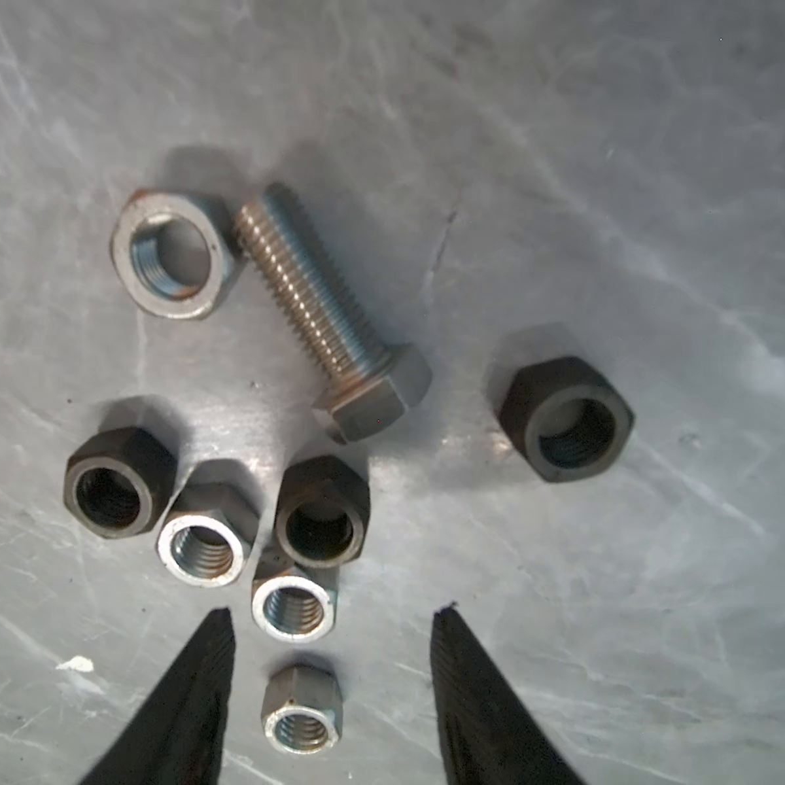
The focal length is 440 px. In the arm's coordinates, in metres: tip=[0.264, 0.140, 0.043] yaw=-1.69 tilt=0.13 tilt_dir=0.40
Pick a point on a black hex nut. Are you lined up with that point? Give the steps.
Black hex nut: pixel (322, 527)
Spot straight below the gripper: (342, 568)
Gap right in the picture ≈ -0.006 m
Gap up in the picture ≈ 0.005 m
Picture right, in the arm's axes = (cos(yaw), sin(yaw)) = (cos(-1.69), sin(-1.69)) = (-0.119, -0.993)
Picture up, in the arm's axes = (-sin(yaw), cos(yaw)) = (0.993, -0.119)
Move = gap right · picture right + gap up · picture up = -0.006 · (-0.119, -0.993) + 0.005 · (0.993, -0.119) = (0.006, 0.005) m
New position = tip + move = (0.264, 0.140) + (0.006, 0.005) = (0.270, 0.145) m
Distance to move = √(0.006² + 0.005²) = 0.008 m
Lined up (within 0.02 m)? 0.008 < 0.02, so yes
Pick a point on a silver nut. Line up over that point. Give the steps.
Silver nut: pixel (300, 715)
Spot straight below the gripper: (342, 568)
Gap right in the picture ≈ -0.014 m
Gap up in the picture ≈ -0.066 m
Picture right, in the arm's axes = (cos(yaw), sin(yaw)) = (cos(-1.69), sin(-1.69)) = (-0.119, -0.993)
Picture up, in the arm's axes = (-sin(yaw), cos(yaw)) = (0.993, -0.119)
Move = gap right · picture right + gap up · picture up = -0.014 · (-0.119, -0.993) + (-0.066) · (0.993, -0.119) = (-0.064, 0.022) m
New position = tip + move = (0.264, 0.140) + (-0.064, 0.022) = (0.200, 0.162) m
Distance to move = √((-0.064)² + 0.022²) = 0.068 m
Lined up before moving (within 0.02 m)? 0.068 ≥ 0.02, so no
